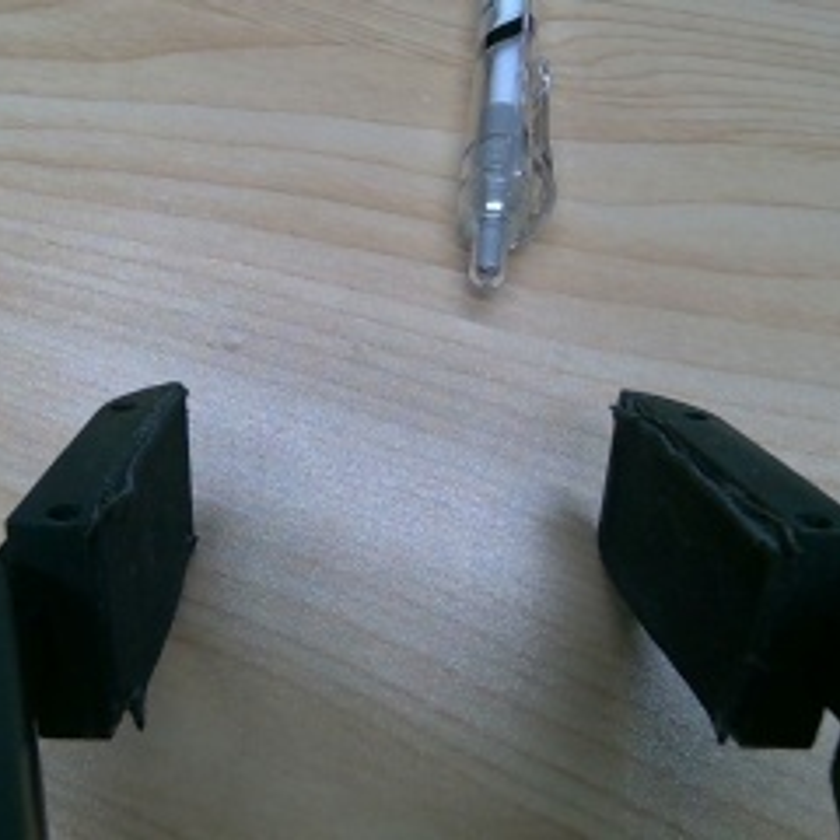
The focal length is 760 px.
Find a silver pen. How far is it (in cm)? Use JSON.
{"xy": [509, 190], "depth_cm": 12.7}
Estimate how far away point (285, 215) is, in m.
0.136
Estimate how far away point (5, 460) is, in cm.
11.3
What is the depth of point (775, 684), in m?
0.068
